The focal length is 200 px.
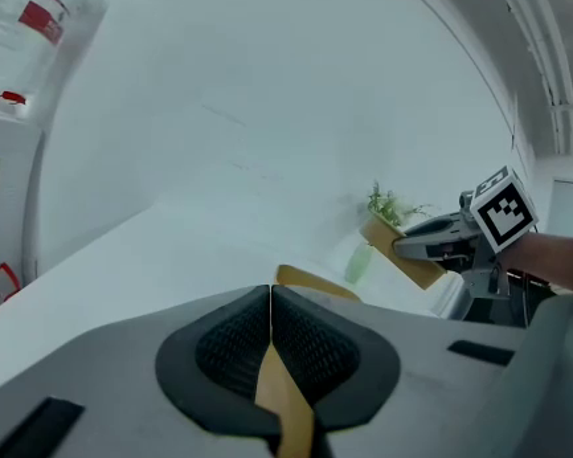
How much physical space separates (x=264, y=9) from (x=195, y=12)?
0.705ft

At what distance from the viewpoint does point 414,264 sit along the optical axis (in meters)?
0.290

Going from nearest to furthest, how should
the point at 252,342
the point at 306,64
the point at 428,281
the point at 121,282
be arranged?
the point at 252,342 < the point at 121,282 < the point at 428,281 < the point at 306,64

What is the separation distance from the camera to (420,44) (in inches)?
23.20

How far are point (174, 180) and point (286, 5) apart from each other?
667mm

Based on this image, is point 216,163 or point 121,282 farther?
point 216,163

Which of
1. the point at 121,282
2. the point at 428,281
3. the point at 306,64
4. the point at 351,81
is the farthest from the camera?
the point at 351,81

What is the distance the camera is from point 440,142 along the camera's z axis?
755 mm

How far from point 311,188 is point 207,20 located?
60.9cm

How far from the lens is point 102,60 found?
0.971 feet

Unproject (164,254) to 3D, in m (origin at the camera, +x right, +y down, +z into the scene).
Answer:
(-0.197, 0.049, 0.298)

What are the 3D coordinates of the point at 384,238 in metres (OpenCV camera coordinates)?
(0.158, 0.020, 0.314)

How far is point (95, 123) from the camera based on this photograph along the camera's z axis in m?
0.356

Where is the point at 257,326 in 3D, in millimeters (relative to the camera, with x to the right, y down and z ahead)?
(-14, 50, 99)

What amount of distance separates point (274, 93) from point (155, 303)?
0.566 m

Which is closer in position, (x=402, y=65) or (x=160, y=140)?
(x=160, y=140)

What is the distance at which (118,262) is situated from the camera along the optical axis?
21.6 centimetres

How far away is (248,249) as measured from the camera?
51.3 centimetres

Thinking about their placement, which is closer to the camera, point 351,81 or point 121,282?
point 121,282

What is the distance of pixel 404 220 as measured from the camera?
569 millimetres

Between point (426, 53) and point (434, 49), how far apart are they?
99mm

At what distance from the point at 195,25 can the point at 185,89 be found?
209mm

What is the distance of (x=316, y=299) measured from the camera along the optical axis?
9.7 cm
